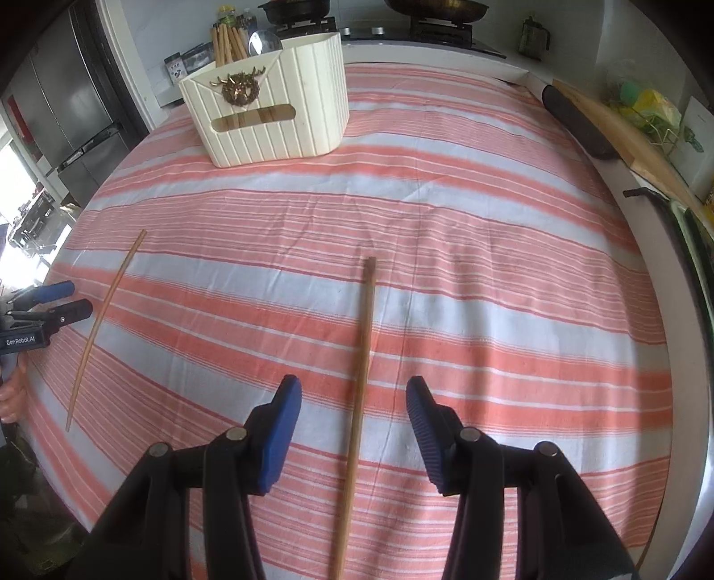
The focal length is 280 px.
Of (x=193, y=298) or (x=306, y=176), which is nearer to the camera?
(x=193, y=298)

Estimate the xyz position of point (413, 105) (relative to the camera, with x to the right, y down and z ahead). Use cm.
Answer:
(8.4, -28.2, 29.9)

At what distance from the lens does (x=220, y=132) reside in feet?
0.736

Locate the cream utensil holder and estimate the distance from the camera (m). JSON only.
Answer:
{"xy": [271, 112], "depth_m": 0.205}

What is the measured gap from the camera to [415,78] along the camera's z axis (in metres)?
0.373

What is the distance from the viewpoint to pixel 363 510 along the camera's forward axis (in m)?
0.120

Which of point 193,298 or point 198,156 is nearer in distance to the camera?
point 193,298

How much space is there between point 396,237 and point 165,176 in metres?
0.331

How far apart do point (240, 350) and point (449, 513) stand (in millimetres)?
162

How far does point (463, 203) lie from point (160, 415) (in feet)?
0.948

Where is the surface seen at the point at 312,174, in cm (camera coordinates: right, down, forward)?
(-3.9, -12.9, 24.0)

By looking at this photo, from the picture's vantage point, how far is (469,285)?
173 millimetres

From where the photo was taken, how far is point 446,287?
17.5cm

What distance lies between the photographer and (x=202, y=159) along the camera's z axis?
0.938 ft

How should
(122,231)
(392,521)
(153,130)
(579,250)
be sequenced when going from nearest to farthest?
(392,521) → (579,250) → (122,231) → (153,130)

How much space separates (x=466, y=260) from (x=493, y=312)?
0.044m

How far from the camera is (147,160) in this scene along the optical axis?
32.7 cm

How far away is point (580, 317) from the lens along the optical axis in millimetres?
154
